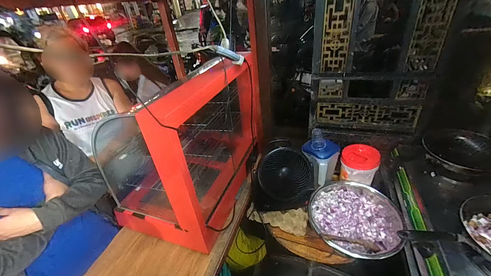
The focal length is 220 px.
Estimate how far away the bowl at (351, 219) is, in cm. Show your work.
Edge pixels: (309, 219), (403, 220)
Actual span ≈ 40.9 cm
Span in the image = sqrt((403 - 309)^2 + (220 - 219)^2) = 94 px
Distance from the camera = focal length * actual span / span in the image = 220 * 40.9 / 94 = 95.7 cm
